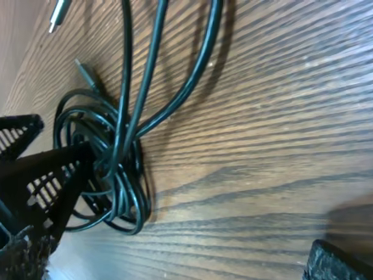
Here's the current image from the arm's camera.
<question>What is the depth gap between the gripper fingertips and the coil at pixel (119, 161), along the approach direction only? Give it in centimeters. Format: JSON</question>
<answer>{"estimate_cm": 8.0}</answer>
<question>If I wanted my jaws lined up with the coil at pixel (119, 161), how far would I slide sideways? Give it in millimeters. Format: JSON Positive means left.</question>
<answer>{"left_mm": 38}</answer>
